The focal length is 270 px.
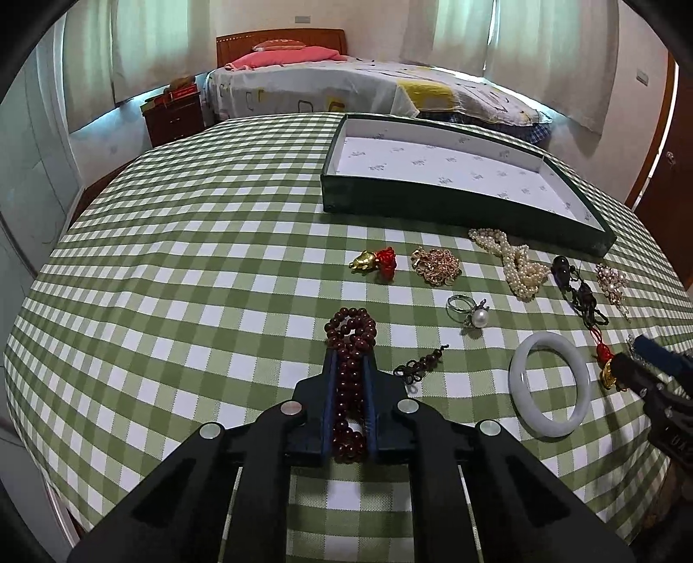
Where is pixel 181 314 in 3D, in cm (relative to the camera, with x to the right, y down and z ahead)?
(-10.9, 1.6, 14.7)

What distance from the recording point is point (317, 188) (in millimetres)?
241

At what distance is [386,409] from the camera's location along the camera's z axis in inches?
2.97

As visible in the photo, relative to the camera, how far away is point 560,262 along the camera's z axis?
0.177m

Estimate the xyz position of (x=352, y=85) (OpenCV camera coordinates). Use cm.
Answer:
(0.6, -57.0, 58.0)

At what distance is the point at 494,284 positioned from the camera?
0.173 meters

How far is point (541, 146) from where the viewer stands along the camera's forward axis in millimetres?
1253

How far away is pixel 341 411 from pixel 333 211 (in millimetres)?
158

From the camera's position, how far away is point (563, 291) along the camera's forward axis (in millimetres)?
172

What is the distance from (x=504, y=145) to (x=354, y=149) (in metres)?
0.238

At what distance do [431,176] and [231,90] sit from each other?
5.360 feet

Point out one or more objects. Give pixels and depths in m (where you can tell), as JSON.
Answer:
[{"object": "pearl ring", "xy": [470, 310]}, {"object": "pearl necklace", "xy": [516, 264]}, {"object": "white jade bangle", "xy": [550, 383]}, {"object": "bed", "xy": [347, 87], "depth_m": 0.596}, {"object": "green checked tablecloth", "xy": [195, 269], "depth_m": 0.171}, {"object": "empty green tray", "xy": [433, 208], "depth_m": 0.200}]

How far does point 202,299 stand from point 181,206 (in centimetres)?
14.0

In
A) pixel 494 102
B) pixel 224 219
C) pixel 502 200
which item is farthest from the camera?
pixel 494 102

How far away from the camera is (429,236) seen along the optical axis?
201 millimetres

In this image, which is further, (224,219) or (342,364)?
(224,219)

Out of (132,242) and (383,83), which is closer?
(132,242)

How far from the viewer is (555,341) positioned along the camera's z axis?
136mm
